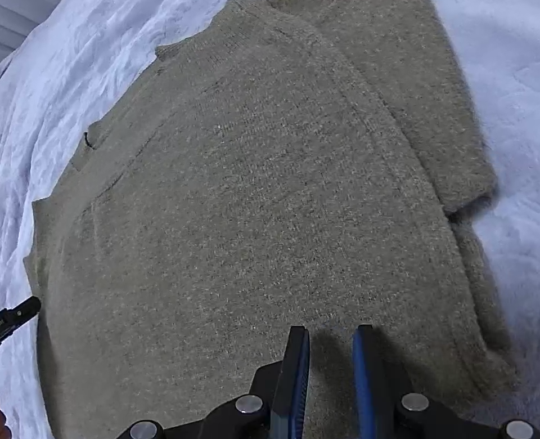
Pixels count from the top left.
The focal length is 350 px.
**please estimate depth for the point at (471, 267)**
10.7 cm.

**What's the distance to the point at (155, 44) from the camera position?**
28.5 cm.

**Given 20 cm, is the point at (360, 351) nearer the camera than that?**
Yes.

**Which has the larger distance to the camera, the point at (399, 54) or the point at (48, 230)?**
The point at (48, 230).

